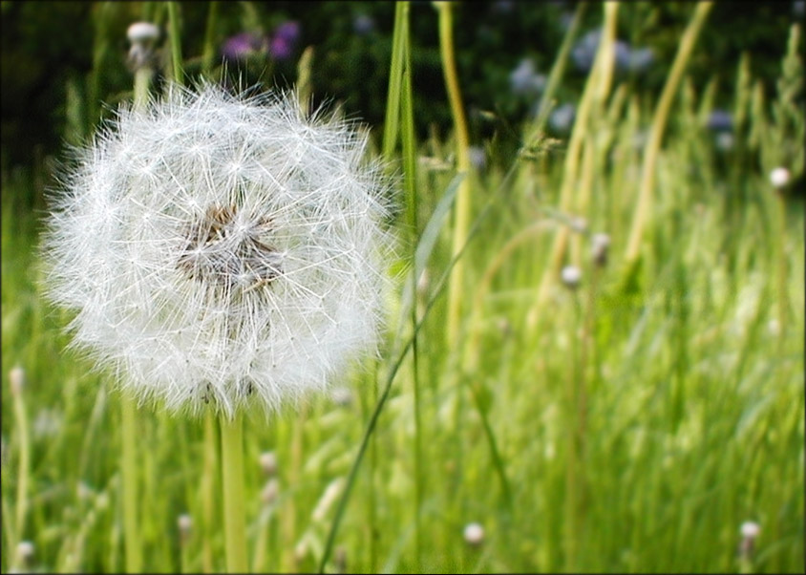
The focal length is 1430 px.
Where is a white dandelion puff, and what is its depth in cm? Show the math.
Pixel: (222, 248)
Edges: (45, 254), (389, 245)
Span in pixels = √((389 − 45)² + (254 − 245)²) = 344 px
True span ≈ 4.8 cm
Depth = focal length × true span / span in pixels = 1430 × 4.8 / 344 = 20.0 cm
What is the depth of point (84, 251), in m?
0.201
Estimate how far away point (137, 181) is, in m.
0.202
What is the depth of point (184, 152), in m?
0.201
